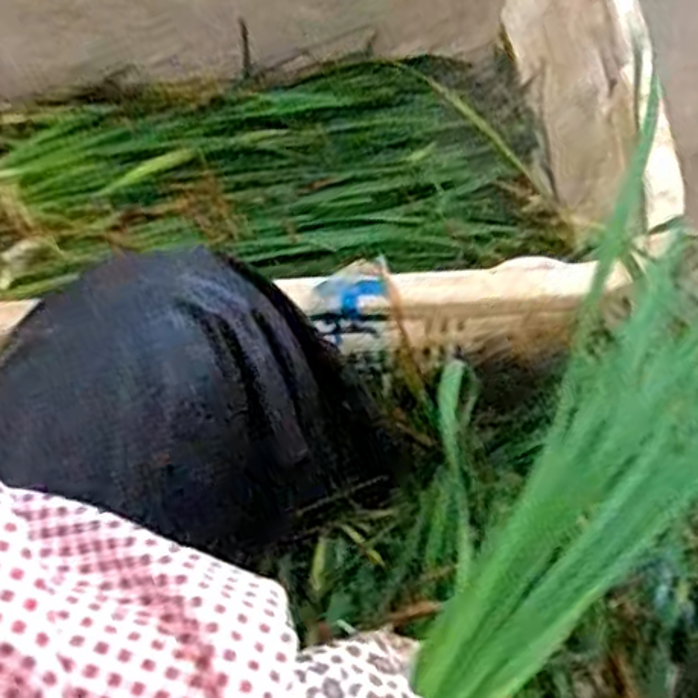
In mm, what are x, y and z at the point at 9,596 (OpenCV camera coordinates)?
(-118, 86, 315)

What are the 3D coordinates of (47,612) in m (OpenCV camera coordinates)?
(-0.106, 0.093, 0.319)

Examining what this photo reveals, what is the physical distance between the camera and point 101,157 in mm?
898

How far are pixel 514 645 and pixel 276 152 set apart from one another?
61.7cm

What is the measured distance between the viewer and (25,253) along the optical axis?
0.751 meters

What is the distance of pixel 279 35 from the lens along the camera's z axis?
0.937 m

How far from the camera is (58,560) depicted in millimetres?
370

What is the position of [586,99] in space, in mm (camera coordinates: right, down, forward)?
(194, -204, 735)

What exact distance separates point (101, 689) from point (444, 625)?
0.132 meters

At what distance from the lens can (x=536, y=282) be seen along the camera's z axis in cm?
54.8

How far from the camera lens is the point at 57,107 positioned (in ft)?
3.049

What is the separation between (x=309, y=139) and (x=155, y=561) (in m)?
0.606

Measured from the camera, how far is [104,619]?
33.3 centimetres

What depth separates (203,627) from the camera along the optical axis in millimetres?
324

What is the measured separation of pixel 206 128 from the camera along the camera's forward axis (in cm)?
88.7
